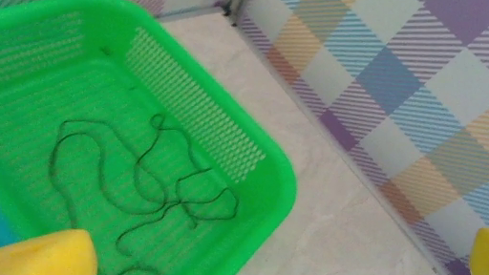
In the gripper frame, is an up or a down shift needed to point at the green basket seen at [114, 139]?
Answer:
down
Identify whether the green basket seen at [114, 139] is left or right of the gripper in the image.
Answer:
left
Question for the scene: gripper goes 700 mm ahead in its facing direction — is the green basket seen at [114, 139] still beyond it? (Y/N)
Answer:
N
